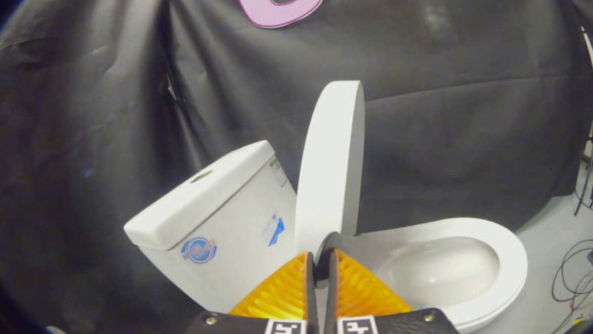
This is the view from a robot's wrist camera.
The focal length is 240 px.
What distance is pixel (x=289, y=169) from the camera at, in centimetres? 85.2 cm
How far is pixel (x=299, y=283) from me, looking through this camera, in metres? 0.106 m
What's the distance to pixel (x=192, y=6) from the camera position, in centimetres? 63.0 cm
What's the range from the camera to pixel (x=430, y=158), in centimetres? 65.3 cm
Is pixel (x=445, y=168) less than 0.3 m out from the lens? no
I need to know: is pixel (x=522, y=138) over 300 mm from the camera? yes
